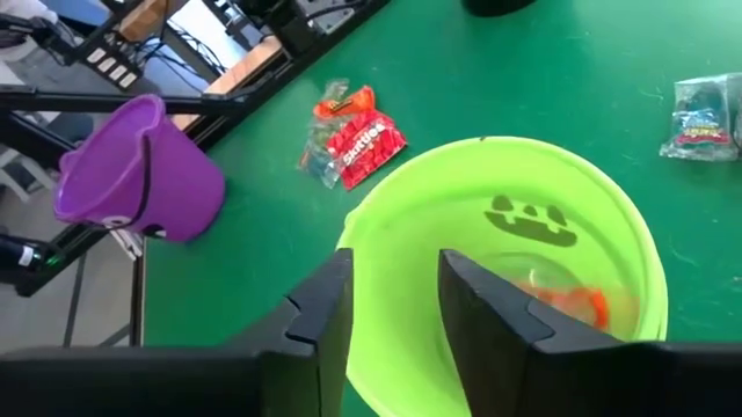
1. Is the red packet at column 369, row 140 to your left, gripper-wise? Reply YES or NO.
YES.
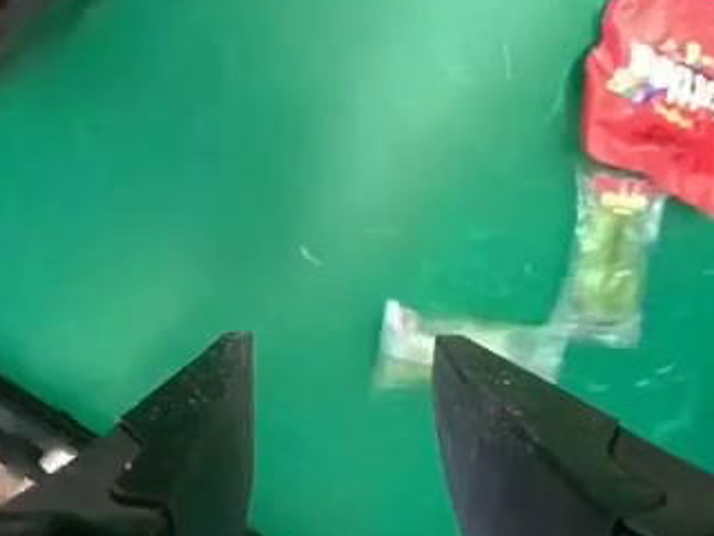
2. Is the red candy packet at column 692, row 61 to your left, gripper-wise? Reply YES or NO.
NO.
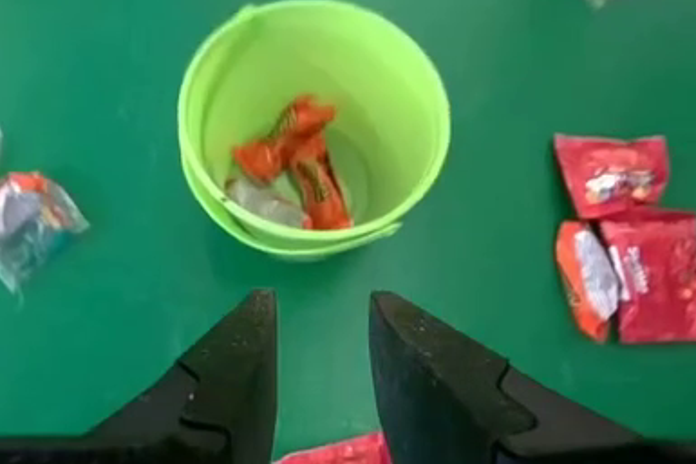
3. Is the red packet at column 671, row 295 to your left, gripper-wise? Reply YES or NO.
NO.
